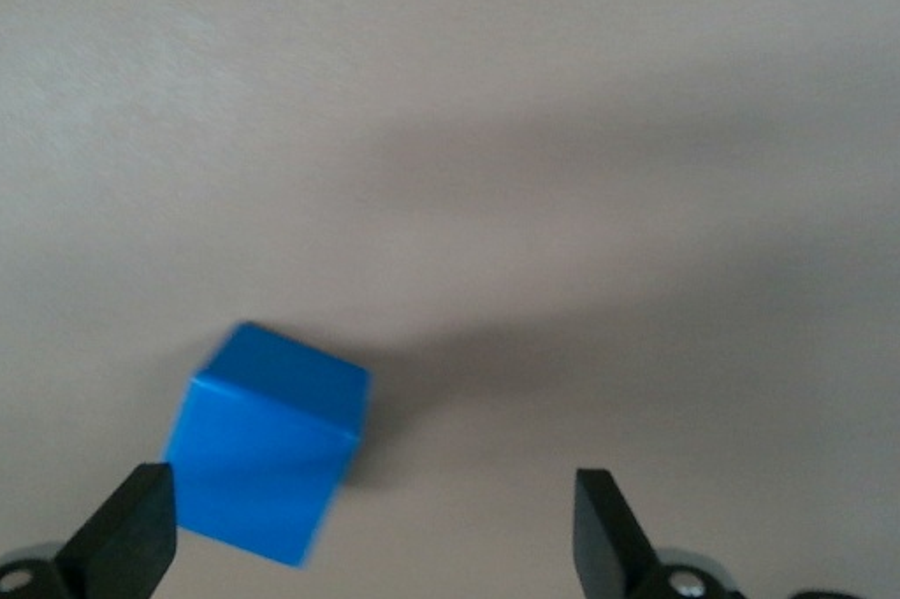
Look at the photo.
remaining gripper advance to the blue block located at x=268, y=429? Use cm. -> 3.0 centimeters.
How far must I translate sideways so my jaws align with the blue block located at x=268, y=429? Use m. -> 0.034 meters left.
